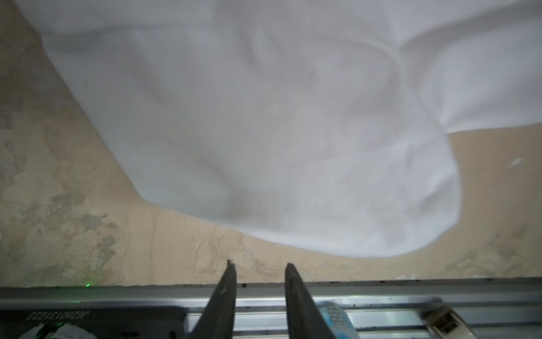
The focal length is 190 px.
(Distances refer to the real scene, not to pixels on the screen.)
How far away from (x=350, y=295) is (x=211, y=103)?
0.20m

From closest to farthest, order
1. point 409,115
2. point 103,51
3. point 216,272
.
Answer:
1. point 103,51
2. point 409,115
3. point 216,272

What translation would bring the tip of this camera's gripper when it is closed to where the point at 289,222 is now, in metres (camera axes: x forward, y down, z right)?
(0.052, -0.009, 0.022)

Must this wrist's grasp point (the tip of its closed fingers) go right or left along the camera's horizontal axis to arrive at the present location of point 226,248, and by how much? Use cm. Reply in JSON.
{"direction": "left", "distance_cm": 2.7}

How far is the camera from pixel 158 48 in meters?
0.11

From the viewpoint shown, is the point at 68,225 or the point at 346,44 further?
the point at 68,225

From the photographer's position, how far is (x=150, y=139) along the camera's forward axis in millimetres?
123

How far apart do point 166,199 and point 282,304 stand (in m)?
0.13

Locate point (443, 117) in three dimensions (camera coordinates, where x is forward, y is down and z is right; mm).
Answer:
(130, -30, 125)

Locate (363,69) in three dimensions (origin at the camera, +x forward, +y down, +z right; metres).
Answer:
(0.118, -0.055, 0.064)

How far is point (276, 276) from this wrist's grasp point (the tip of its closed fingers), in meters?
0.08

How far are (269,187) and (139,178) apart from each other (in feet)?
0.29

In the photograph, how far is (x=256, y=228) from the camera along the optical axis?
5.74 inches

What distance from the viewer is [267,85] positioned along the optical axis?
118mm

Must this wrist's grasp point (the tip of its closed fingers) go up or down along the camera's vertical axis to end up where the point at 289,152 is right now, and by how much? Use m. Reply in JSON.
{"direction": "up", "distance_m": 0.058}

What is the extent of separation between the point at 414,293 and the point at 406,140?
14.6 centimetres

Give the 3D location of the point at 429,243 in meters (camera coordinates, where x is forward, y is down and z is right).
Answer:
(0.163, 0.064, 0.145)

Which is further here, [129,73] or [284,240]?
[284,240]

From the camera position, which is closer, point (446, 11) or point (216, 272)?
point (446, 11)

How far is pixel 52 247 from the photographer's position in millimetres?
141

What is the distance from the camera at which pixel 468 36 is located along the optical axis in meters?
0.12

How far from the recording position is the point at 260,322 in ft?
0.58

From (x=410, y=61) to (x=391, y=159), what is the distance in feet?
0.20

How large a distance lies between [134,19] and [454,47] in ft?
0.62

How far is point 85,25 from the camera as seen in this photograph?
0.338ft

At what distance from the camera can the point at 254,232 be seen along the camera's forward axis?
0.480ft

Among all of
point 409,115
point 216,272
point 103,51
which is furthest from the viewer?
point 216,272
